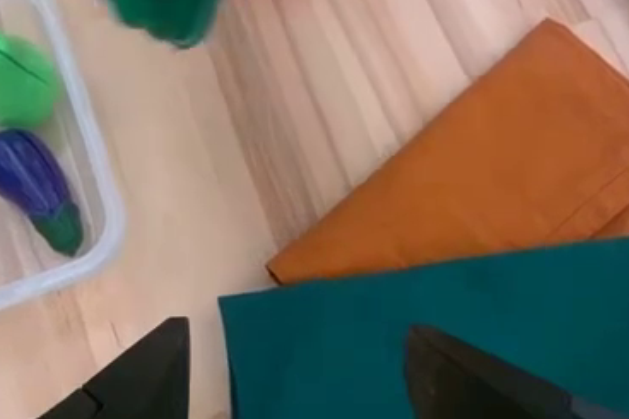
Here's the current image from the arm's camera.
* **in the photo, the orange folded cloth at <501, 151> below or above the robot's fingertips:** Above
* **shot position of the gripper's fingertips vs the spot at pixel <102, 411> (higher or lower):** Higher
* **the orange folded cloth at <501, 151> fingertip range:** 256 mm
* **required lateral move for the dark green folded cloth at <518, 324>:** Right
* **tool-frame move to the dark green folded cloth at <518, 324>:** Right: 131 mm, down: 77 mm, forward: 154 mm
